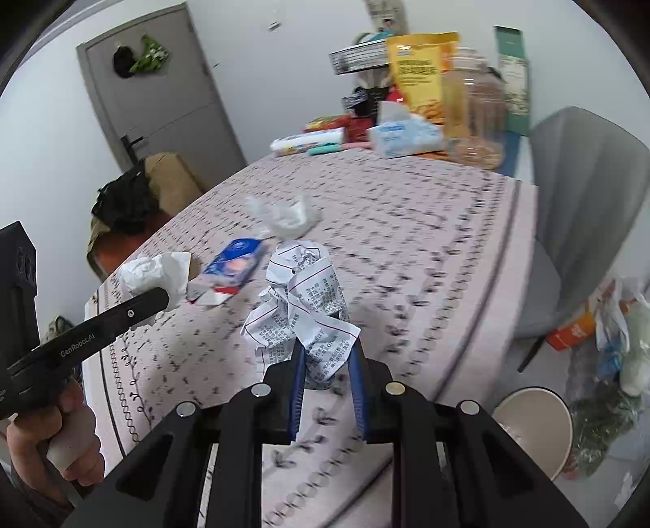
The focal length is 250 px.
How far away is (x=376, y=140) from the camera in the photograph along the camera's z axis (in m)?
0.437

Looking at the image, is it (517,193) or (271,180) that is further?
(271,180)

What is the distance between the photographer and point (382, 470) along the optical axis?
0.126 m

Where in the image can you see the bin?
(532,426)

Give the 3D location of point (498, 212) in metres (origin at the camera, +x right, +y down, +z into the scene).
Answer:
(0.232, -0.088, 0.267)

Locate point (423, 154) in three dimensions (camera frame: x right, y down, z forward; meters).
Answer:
(0.201, -0.252, 0.435)

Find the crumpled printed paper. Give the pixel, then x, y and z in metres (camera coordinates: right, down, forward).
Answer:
(302,308), at (-0.010, 0.014, 0.117)

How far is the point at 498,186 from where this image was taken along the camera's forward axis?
0.308 m

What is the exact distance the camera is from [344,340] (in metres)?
0.113

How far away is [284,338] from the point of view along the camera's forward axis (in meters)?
0.120

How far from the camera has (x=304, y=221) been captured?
0.312 meters

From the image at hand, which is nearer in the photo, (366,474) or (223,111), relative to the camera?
(366,474)

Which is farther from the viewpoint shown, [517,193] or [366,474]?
[517,193]

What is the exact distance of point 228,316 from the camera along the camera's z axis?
0.838 ft

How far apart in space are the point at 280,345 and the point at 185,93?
1.990 meters

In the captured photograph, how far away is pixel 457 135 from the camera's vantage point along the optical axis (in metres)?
0.356

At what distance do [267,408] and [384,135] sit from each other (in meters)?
0.477

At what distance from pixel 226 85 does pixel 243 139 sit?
1.569ft

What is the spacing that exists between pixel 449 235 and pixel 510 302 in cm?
10.8
